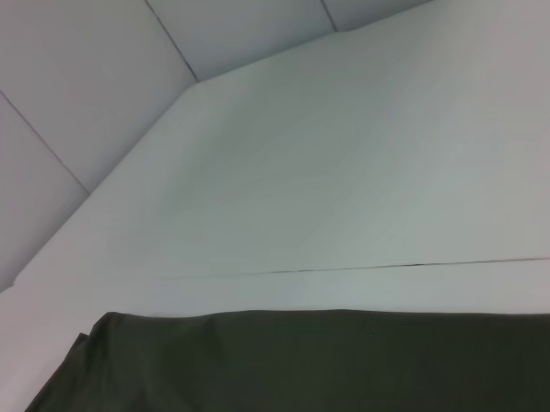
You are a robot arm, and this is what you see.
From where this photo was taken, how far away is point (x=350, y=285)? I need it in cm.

Roughly 47.5cm.

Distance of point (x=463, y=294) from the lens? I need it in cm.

Depth: 40.5cm.

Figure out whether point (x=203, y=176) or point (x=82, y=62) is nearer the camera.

Looks like point (x=203, y=176).

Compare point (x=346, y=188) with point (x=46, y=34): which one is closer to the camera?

The closer one is point (x=346, y=188).

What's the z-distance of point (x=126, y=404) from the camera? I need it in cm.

50.2cm.

